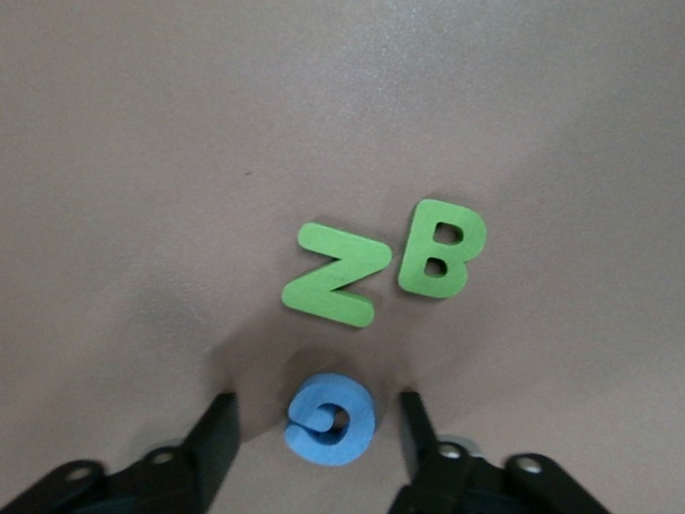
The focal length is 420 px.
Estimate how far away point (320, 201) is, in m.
0.14
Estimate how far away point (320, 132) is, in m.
0.14
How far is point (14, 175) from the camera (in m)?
0.14
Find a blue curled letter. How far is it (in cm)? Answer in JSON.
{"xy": [330, 421], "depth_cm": 14.3}
